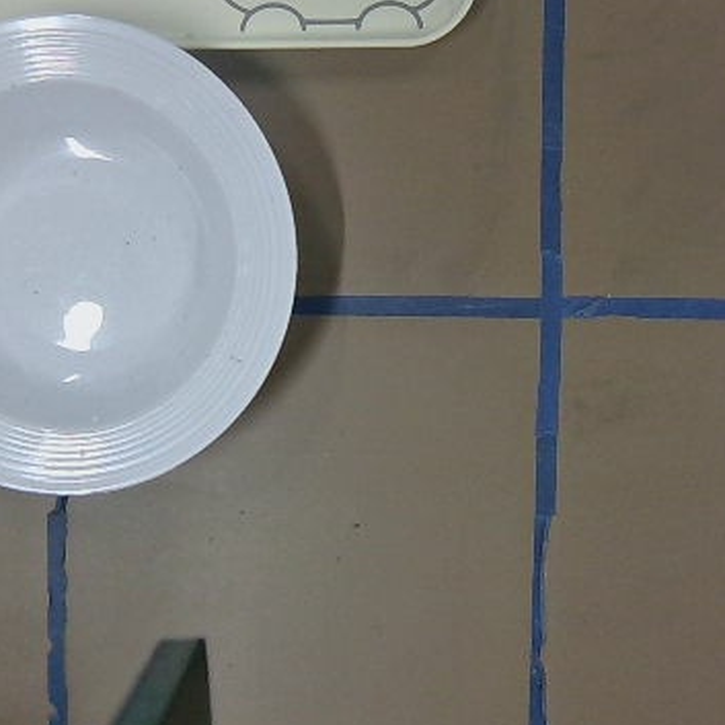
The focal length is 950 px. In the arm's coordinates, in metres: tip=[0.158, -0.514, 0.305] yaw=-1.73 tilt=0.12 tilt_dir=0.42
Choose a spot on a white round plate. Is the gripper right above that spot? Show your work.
White round plate: pixel (60, 243)
Spot straight below the gripper: (492, 432)
Offset right in the image ≈ -0.210 m
Offset up in the image ≈ 0.097 m
Image right, in the arm's axes = (cos(yaw), sin(yaw)) = (cos(-1.73), sin(-1.73)) = (-0.159, -0.987)
Image up, in the arm's axes = (-sin(yaw), cos(yaw)) = (0.987, -0.159)
Move = offset right × image right + offset up × image up = -0.210 × (-0.159, -0.987) + 0.097 × (0.987, -0.159) = (0.129, 0.192) m
Goal = tip + move = (0.158, -0.514) + (0.129, 0.192) = (0.287, -0.322) m
Length of the move = √(0.129² + 0.192²) = 0.231 m
Lined up (within 0.02 m)? 0.231 ≥ 0.02, so no
